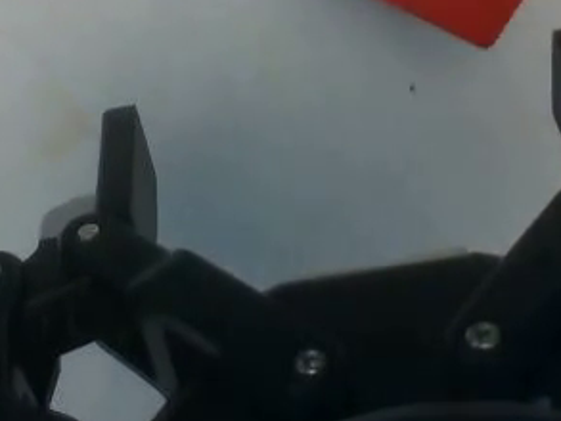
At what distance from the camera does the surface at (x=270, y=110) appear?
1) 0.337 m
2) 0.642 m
1
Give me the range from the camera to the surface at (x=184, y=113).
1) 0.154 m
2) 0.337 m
2
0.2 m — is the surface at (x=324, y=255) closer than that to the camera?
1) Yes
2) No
2
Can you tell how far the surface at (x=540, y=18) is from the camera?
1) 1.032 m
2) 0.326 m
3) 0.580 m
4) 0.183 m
2
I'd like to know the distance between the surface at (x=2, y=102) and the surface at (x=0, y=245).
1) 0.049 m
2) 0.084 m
1
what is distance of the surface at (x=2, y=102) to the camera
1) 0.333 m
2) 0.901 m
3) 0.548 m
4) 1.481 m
1
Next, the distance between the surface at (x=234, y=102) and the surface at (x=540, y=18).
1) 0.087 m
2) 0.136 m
1
